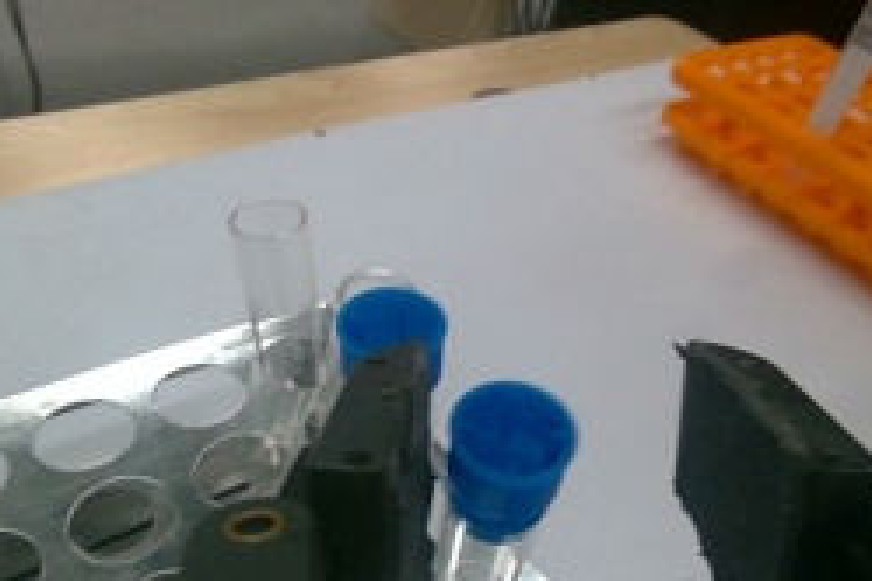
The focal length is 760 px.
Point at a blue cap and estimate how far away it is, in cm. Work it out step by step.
Location: (390, 316)
Edges: (336, 324), (443, 341)
Size in pixels = sqrt((443 - 336)^2 + (341 - 324)^2) = 108 px
Actual size: about 1.4 cm
Distance from the camera = focal length * actual size / size in pixels = 760 * 1.4 / 108 = 9.9 cm
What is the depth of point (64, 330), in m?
0.265
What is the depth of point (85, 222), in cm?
31.0
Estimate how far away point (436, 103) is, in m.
0.473
